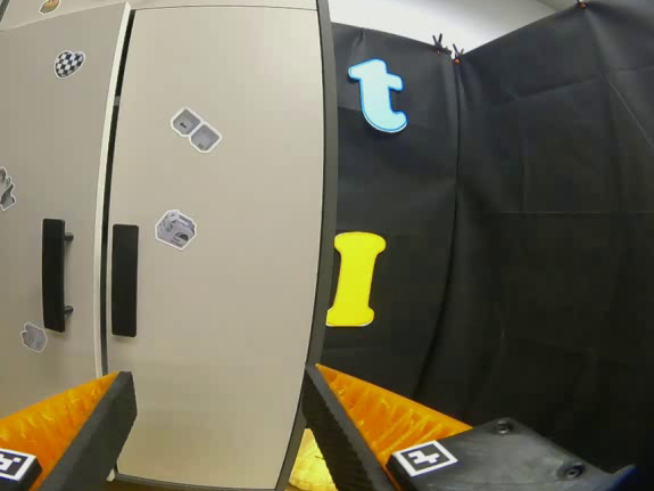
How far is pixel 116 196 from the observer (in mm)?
351

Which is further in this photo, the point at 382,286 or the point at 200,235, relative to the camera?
the point at 382,286

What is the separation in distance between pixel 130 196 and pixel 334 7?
1.196m

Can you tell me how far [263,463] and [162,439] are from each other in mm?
153

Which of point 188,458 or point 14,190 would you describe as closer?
point 14,190

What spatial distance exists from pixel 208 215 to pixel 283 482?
0.483m

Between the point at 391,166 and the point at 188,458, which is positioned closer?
the point at 188,458

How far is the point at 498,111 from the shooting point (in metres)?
1.008

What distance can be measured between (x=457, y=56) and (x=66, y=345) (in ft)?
4.801

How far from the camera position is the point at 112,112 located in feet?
1.131

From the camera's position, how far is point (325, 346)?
1118mm

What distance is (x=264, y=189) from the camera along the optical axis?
396 millimetres

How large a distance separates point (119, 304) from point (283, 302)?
19.2 centimetres

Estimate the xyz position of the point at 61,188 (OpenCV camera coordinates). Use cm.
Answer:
(-30.3, -7.2, 33.4)

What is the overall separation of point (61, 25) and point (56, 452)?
1.819 feet

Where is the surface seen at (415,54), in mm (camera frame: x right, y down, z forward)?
(371, -734, 1112)

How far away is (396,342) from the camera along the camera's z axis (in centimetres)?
118.2

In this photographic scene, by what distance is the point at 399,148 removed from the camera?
1103mm

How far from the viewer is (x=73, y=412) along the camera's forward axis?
9.1 cm

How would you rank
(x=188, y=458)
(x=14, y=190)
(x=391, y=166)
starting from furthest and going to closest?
(x=391, y=166), (x=188, y=458), (x=14, y=190)

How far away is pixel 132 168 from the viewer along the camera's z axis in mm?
351

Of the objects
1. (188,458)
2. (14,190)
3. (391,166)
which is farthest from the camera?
(391,166)

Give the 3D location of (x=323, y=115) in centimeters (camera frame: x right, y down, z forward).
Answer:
(0.3, -17.2, 41.0)
